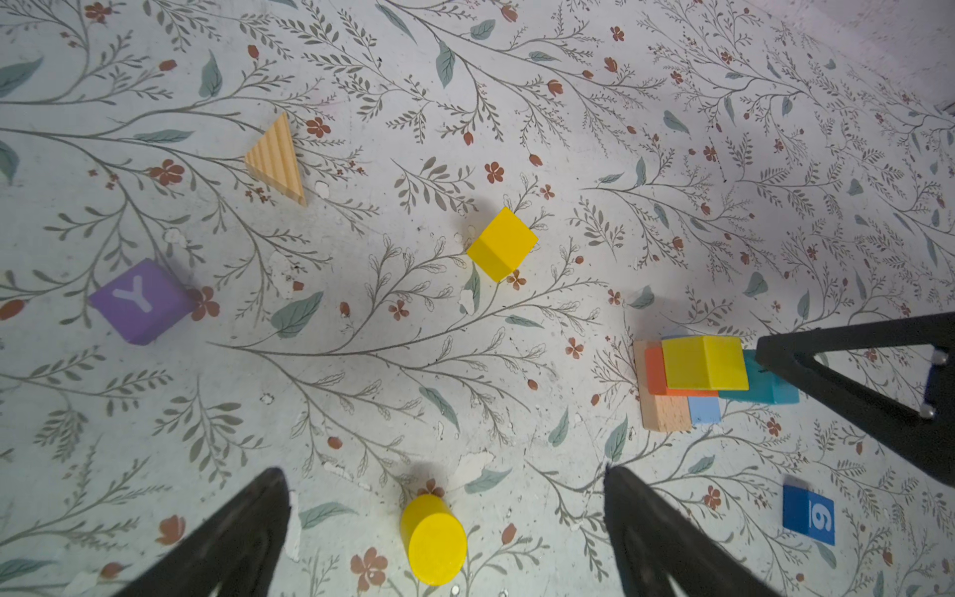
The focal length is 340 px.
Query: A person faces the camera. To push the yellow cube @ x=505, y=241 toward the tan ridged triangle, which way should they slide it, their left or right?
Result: Right.
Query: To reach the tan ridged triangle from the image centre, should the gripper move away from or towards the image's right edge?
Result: Away from.
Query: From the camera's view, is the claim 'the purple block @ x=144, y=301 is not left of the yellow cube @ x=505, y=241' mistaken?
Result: Yes.
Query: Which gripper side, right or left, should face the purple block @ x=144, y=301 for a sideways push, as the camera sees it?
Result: Left.
